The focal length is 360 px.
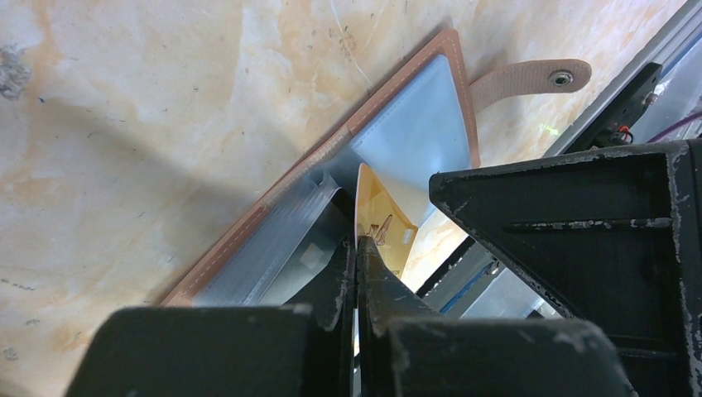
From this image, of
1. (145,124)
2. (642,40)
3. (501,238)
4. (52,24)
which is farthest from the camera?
(642,40)

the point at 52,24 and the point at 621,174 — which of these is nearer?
the point at 52,24

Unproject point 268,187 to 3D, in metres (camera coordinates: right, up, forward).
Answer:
(-0.033, 0.004, 0.133)

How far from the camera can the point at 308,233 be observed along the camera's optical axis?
131 millimetres

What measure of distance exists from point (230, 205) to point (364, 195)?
0.166 feet

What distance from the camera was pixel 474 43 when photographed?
159 mm

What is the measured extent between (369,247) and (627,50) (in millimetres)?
284

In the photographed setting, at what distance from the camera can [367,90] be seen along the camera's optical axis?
0.14 metres

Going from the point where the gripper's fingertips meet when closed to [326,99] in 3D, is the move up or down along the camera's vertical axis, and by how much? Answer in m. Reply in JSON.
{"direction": "up", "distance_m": 0.054}

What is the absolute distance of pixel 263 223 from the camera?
0.14 metres

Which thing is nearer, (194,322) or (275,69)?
(194,322)

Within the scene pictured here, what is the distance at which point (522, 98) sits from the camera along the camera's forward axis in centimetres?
21.4

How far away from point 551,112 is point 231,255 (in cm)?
23.5

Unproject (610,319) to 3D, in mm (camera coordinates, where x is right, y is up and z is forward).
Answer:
(83, -40, 116)

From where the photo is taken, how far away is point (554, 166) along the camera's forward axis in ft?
0.41

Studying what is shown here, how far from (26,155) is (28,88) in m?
0.02

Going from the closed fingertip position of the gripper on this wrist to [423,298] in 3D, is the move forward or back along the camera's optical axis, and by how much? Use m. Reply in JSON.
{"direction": "forward", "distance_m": 0.153}

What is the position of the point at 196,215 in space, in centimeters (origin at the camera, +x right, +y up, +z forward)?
(-5.4, -0.6, 12.1)

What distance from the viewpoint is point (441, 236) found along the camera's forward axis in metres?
0.26

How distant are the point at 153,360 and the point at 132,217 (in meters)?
0.09

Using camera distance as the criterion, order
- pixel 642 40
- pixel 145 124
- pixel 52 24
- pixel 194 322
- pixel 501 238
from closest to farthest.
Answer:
1. pixel 194 322
2. pixel 52 24
3. pixel 145 124
4. pixel 501 238
5. pixel 642 40

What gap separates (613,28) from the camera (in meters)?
0.24

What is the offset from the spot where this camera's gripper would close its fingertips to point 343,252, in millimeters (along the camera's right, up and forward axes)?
(-4, 1, -26)

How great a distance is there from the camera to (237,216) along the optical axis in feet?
0.43

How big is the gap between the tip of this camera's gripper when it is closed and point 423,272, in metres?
0.14

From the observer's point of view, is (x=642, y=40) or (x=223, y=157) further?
(x=642, y=40)
